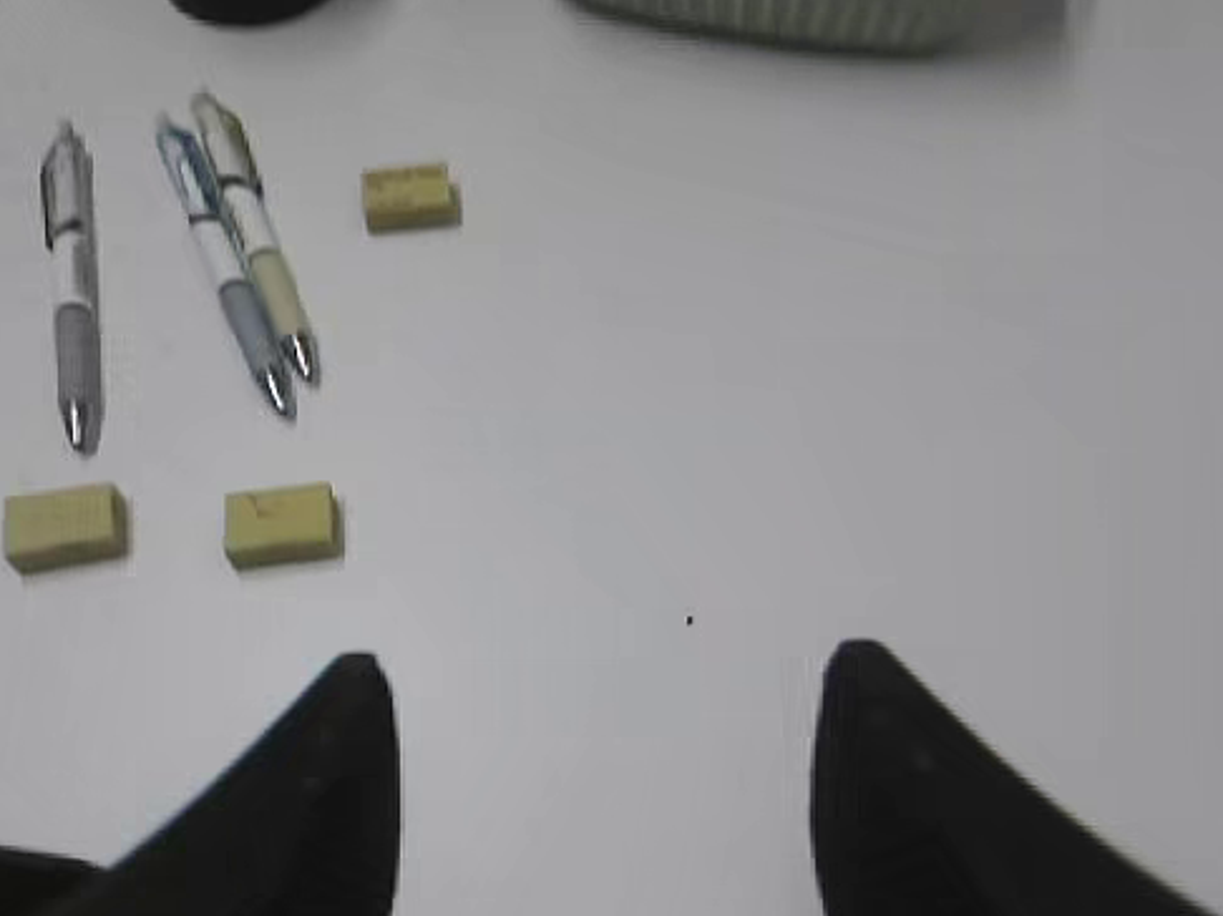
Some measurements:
[request] The camera is staying still. Which way should the eraser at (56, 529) move so it's centred from side to side in the photo?
[reply] right
[request] Does the eraser come in narrower than 4cm? Reply YES or NO.
[reply] YES
